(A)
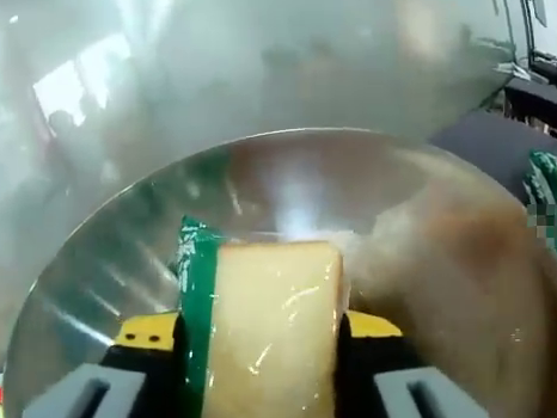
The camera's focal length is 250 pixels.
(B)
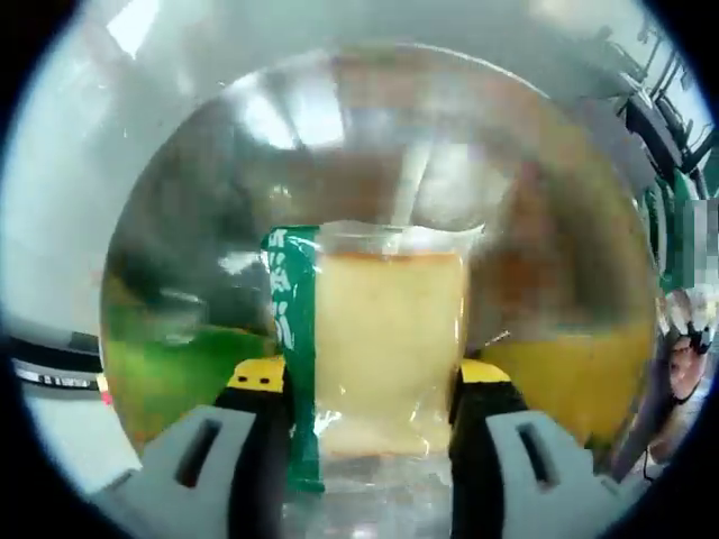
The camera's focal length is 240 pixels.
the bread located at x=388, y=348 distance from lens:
9.3cm
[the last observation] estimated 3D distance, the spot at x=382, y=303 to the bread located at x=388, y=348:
1.9cm
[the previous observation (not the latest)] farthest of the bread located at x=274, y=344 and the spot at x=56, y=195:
the spot at x=56, y=195
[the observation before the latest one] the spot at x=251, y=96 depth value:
21.1cm
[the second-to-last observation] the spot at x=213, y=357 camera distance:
8.0cm
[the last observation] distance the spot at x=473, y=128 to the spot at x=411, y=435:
20.0cm
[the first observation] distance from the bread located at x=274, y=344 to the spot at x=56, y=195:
22.3cm
